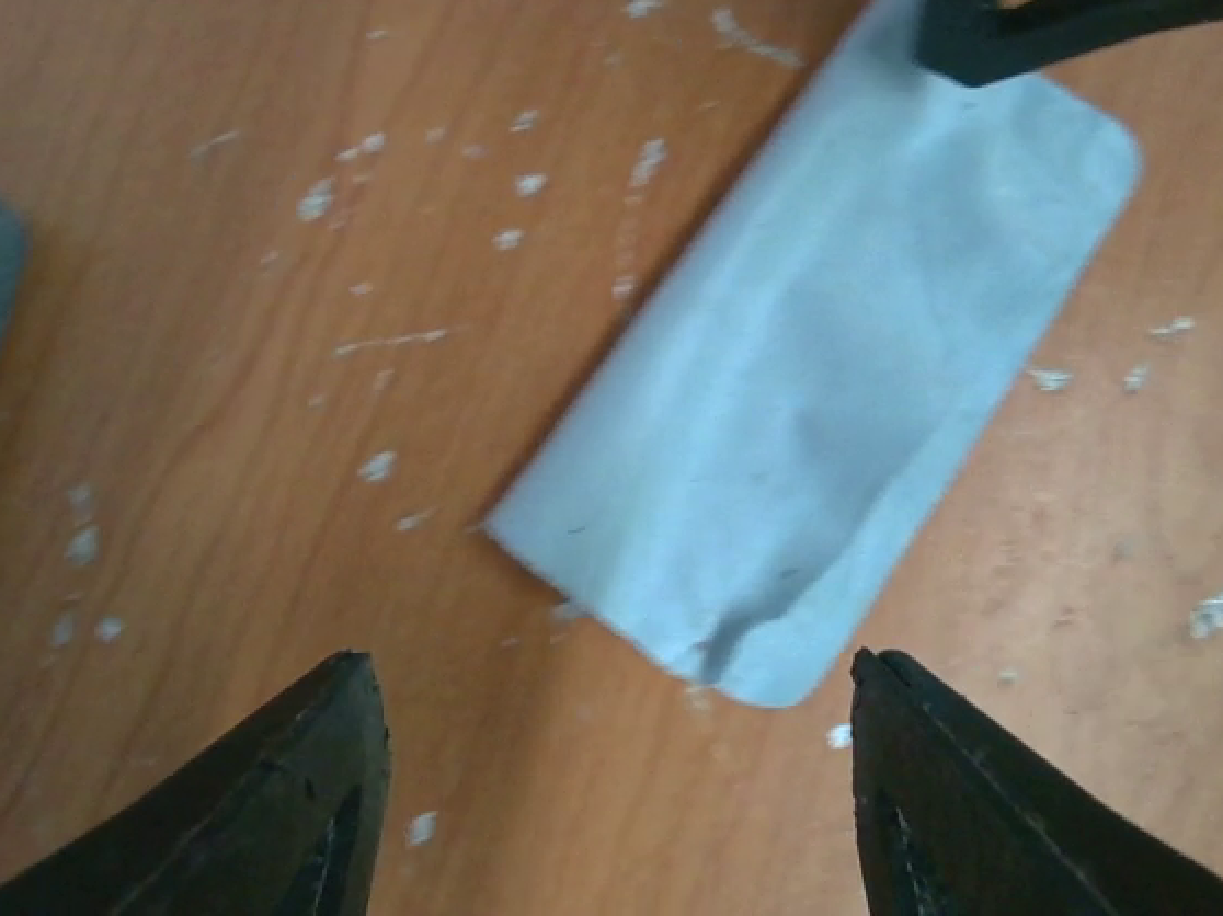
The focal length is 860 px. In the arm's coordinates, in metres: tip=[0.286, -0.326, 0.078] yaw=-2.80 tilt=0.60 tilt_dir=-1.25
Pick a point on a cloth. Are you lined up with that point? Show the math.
Cloth: at (746, 467)
Where the gripper would land if it went straight down: (613, 639)
Offset right in the picture ≈ 0.026 m
Offset up in the picture ≈ 0.032 m
Picture right, in the arm's axes = (cos(yaw), sin(yaw)) = (cos(-2.80), sin(-2.80)) = (-0.942, -0.335)
Picture up, in the arm's axes = (-sin(yaw), cos(yaw)) = (0.335, -0.942)
Move = offset right × picture right + offset up × picture up = 0.026 × (-0.942, -0.335) + 0.032 × (0.335, -0.942) = (-0.014, -0.039) m
New position = tip + move = (0.286, -0.326) + (-0.014, -0.039) = (0.272, -0.365) m
Length of the move = √((-0.014)² + (-0.039)²) = 0.041 m
Lined up (within 0.02 m)? 0.041 ≥ 0.02, so no
